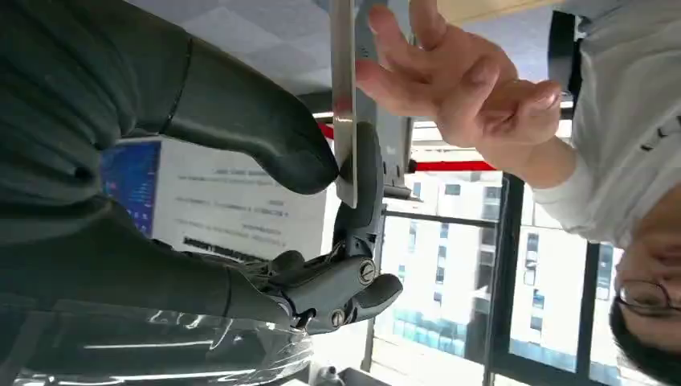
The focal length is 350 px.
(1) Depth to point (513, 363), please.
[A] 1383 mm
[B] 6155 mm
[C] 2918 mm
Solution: C
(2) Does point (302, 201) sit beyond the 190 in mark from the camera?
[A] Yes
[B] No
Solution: B
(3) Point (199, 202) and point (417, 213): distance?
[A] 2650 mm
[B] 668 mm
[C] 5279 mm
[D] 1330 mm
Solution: A
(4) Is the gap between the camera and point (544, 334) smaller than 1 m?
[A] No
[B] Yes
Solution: A
